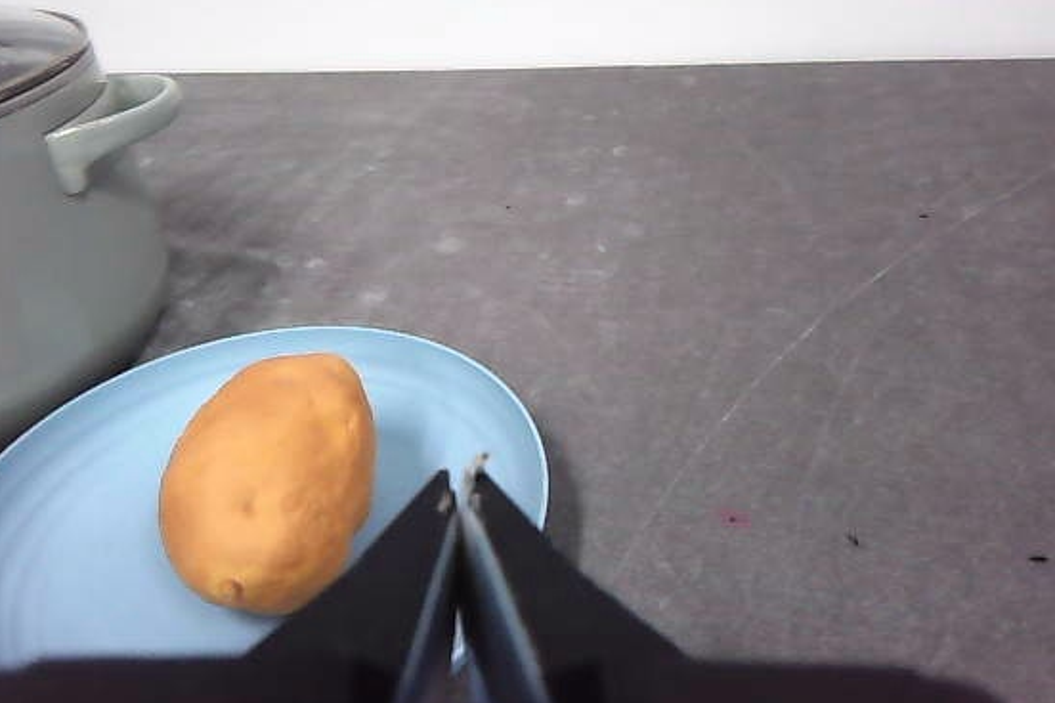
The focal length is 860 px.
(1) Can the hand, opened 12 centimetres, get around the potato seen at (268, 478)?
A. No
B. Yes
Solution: B. Yes
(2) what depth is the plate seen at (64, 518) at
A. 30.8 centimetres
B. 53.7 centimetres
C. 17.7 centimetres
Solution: A. 30.8 centimetres
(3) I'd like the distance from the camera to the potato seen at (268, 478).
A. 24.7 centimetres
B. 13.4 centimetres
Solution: A. 24.7 centimetres
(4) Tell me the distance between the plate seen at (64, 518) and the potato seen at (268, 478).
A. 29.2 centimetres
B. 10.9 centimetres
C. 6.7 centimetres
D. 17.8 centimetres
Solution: B. 10.9 centimetres
